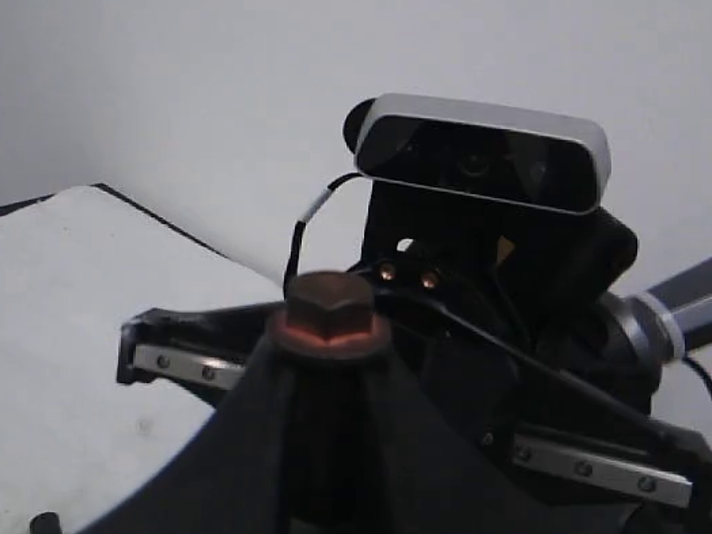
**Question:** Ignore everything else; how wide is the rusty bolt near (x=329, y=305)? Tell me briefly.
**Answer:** Roughly 1.4 centimeters.

